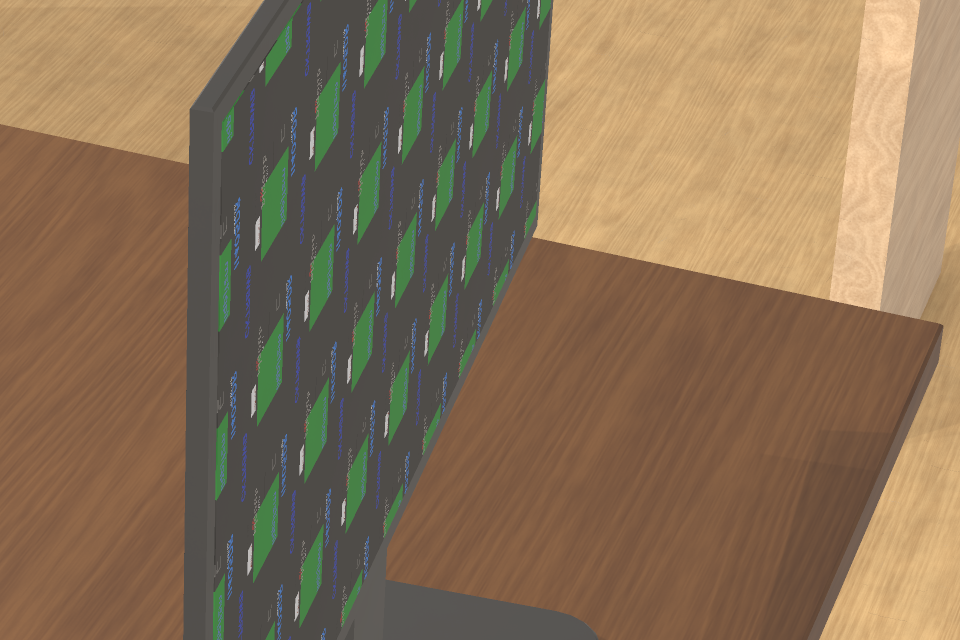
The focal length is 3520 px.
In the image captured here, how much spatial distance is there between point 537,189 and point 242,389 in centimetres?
55.3

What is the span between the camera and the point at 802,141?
3.491m

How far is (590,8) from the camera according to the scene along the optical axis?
3.721 m

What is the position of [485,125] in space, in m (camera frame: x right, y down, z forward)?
(0.002, -0.087, 1.578)

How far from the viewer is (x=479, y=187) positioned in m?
1.589

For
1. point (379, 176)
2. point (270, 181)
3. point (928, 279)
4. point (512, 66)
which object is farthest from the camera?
point (928, 279)

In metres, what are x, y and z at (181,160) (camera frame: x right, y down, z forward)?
(-0.287, -0.153, 3.389)

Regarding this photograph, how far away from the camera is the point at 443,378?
62.23 inches

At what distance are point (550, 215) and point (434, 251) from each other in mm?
1830

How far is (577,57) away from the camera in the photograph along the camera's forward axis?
3.621m

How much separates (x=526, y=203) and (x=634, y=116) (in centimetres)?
180.7

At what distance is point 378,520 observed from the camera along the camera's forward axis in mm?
1488

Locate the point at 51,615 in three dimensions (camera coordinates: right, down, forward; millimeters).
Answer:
(-202, 139, 1658)

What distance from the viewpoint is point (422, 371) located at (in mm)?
1529

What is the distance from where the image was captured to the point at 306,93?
123.1 centimetres

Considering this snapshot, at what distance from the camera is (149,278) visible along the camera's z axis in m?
1.927

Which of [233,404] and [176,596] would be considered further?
[176,596]

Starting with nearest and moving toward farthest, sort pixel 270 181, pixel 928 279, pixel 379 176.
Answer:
pixel 270 181, pixel 379 176, pixel 928 279

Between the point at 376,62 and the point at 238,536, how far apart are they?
0.202 meters

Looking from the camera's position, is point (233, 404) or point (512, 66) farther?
point (512, 66)

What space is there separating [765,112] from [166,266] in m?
1.675

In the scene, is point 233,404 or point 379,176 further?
point 379,176

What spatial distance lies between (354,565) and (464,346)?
0.634 feet
